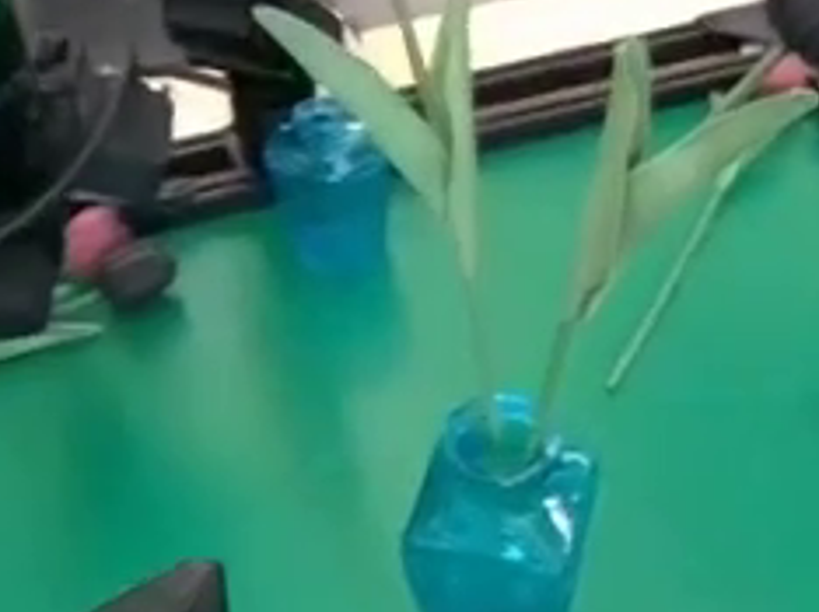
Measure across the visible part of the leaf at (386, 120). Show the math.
Physical size ≈ 7.5 cm
Edge pixels: (285, 11), (447, 185)
Apparent size = √((447 − 285)² + (185 − 11)²) = 238 px
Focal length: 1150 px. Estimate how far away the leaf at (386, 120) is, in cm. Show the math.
Depth = focal length × physical size ÷ apparent size = 1150 × 7.5 ÷ 238 = 36.2 cm
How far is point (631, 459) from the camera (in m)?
0.582
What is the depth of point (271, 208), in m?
0.741
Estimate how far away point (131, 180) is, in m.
0.536
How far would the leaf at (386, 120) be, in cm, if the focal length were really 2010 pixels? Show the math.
Depth = focal length × physical size ÷ apparent size = 2010 × 7.5 ÷ 238 = 63.3 cm
